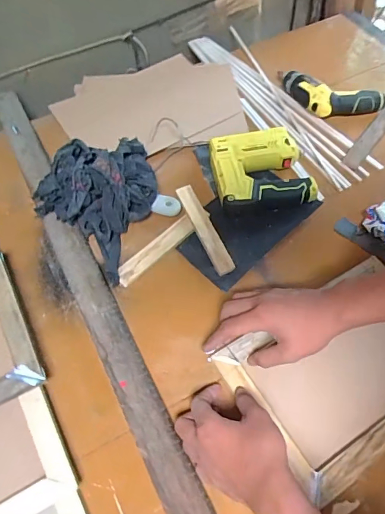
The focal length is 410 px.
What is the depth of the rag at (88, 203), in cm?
64.3
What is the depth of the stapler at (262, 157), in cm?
68.4
